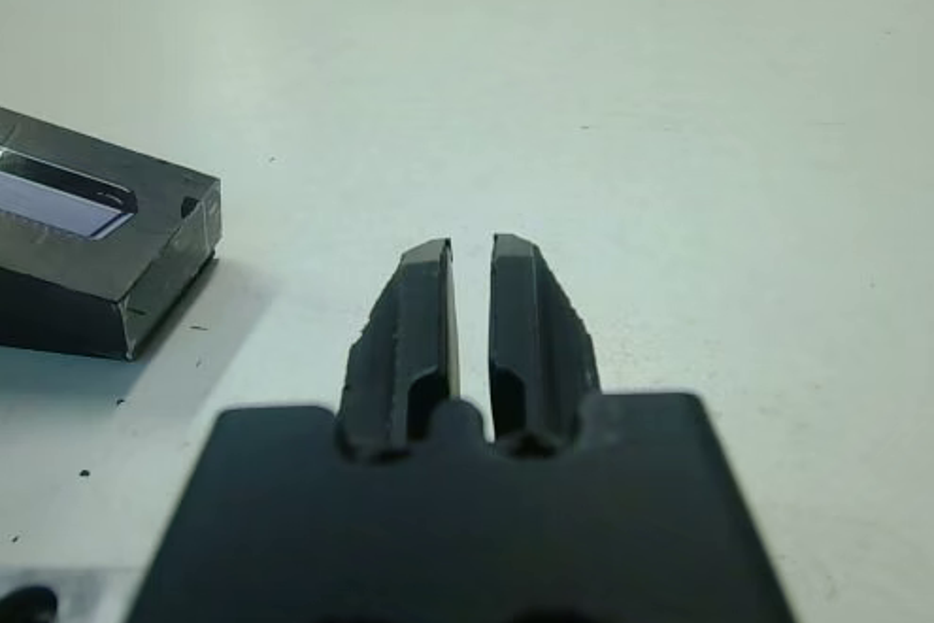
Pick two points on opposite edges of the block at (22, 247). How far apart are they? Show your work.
Actual size: about 6.8 cm
Opposite edges: (9, 346), (40, 122)
Apparent size = sqrt((40 - 9)^2 + (346 - 122)^2) = 226 px
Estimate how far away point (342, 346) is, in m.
0.161
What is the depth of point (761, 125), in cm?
26.6
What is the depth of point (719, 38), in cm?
35.8
